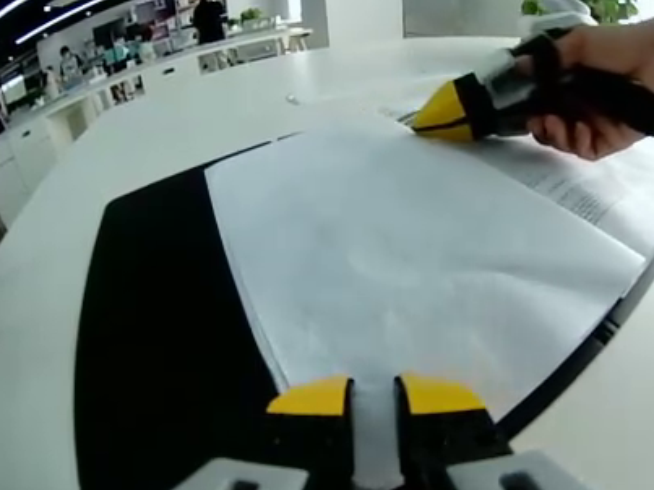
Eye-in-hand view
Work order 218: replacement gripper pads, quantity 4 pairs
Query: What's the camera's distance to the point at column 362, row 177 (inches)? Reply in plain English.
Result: The depth is 9.5 in.
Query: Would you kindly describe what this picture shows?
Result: A gripper with yellow tips faces sheets of paper and a black flat item on a white table, while a hand holds another yellow-tipped tool at the right and people are visible in the room behind.
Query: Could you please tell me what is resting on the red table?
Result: The table is white; papers are on it.
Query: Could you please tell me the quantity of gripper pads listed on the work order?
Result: 4 pairs
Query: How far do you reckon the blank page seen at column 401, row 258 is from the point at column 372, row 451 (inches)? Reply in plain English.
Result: roughly 3.9 in
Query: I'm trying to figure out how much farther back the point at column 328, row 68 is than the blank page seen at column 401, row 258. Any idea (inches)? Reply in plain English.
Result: Roughly 17.9 in farther from the camera.
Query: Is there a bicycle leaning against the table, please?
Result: No, there is no bicycle in view.
